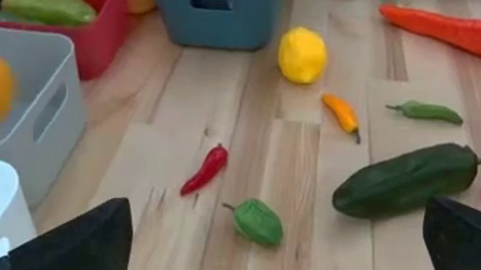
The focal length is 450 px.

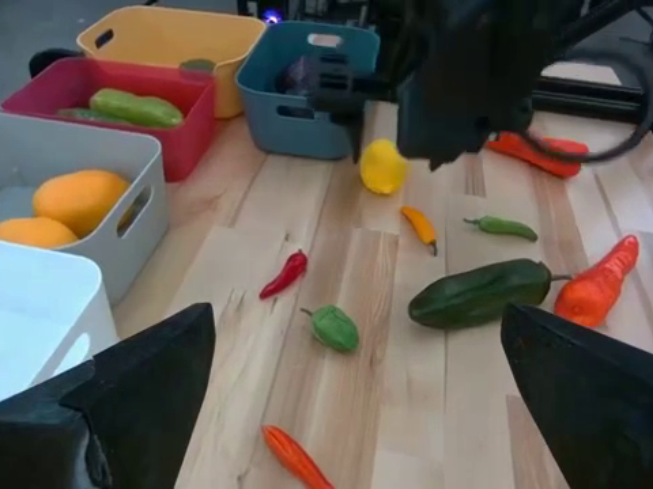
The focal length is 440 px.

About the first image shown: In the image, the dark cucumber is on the right.
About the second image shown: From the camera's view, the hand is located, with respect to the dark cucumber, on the left.
